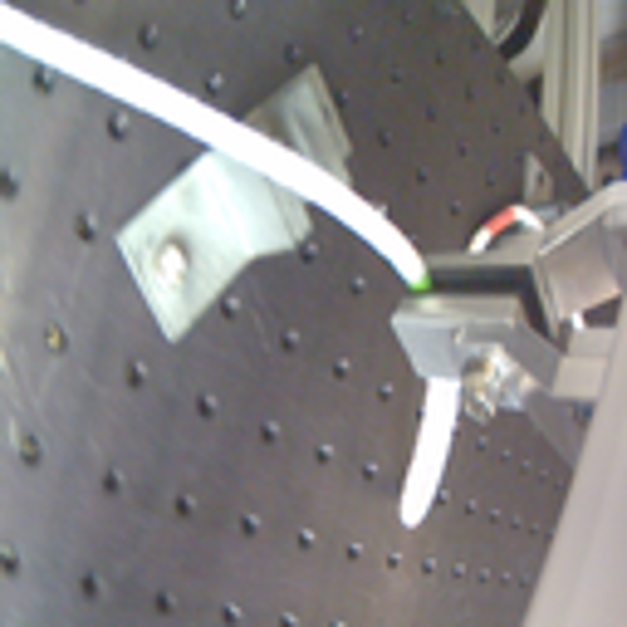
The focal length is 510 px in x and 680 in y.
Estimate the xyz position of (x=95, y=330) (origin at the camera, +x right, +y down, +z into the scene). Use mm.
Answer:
(-60, 4, 137)

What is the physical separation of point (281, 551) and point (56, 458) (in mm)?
82

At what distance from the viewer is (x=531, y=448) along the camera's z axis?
10.96 inches

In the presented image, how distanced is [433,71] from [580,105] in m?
0.218

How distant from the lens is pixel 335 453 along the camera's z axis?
0.189m

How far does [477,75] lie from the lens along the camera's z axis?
9.85 inches

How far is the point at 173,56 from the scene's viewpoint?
0.494 feet

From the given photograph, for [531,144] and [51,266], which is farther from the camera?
[531,144]

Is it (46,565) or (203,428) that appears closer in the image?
(46,565)

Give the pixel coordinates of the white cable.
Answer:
[271,173]

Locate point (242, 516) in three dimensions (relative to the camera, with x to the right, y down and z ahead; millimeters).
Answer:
(-22, 51, 165)

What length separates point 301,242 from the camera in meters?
0.182

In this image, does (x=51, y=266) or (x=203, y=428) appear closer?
(x=51, y=266)

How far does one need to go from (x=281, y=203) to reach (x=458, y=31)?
0.152 meters

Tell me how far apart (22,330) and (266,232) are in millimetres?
74

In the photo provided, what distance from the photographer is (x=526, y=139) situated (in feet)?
0.919

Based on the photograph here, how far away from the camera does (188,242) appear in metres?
0.153

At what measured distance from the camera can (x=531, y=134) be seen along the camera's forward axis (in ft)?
0.932
